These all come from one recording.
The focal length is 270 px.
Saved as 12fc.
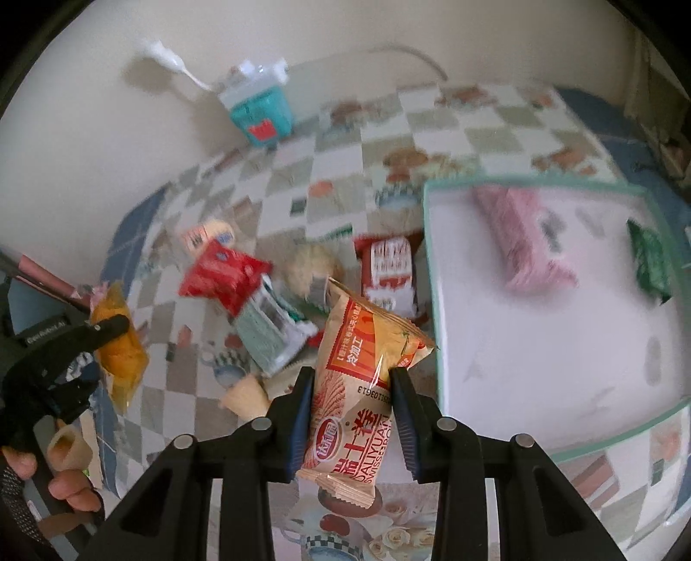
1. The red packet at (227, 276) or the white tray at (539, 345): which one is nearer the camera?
white tray
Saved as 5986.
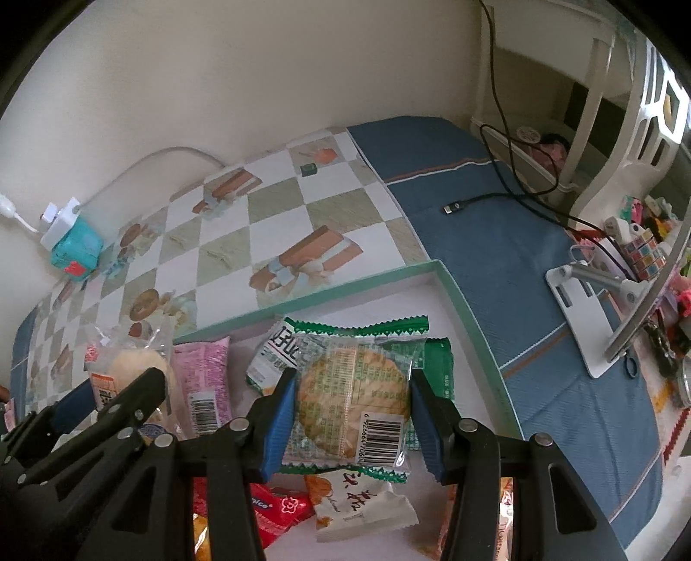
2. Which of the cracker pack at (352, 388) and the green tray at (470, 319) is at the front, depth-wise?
cracker pack
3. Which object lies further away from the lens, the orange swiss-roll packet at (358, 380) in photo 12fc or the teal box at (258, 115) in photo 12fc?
teal box
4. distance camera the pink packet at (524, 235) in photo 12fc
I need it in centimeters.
15.8
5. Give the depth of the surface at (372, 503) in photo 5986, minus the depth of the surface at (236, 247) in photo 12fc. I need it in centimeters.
-17.2
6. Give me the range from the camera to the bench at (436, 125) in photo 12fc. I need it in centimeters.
27.3
